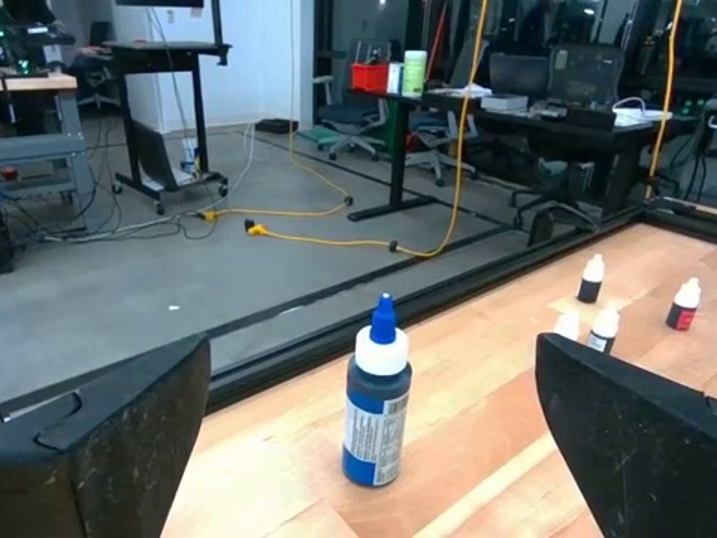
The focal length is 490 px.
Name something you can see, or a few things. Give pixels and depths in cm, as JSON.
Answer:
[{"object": "blue-topped bottle", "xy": [375, 395], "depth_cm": 24.8}]

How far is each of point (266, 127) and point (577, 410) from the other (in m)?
4.901

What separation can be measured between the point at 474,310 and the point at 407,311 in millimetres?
73

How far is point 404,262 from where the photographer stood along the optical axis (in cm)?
242.8

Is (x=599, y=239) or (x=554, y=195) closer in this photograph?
(x=599, y=239)

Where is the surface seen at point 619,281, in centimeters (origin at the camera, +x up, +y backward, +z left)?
(-1.4, -54.4, -28.5)

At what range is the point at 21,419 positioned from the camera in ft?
0.206

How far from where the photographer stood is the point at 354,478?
280 millimetres

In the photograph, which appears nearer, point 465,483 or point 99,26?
point 465,483

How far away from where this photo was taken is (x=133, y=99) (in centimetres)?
305.4

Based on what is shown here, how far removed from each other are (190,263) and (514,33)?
8.401ft

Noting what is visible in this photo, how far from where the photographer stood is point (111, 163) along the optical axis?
11.177ft

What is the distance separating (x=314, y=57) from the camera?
4.622m

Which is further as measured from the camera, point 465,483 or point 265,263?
point 265,263

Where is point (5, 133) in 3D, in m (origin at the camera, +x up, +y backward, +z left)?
(0.674, -2.295, 1.758)

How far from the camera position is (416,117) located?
369.6cm

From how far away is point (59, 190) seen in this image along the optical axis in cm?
251.6

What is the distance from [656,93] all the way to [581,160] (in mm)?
540
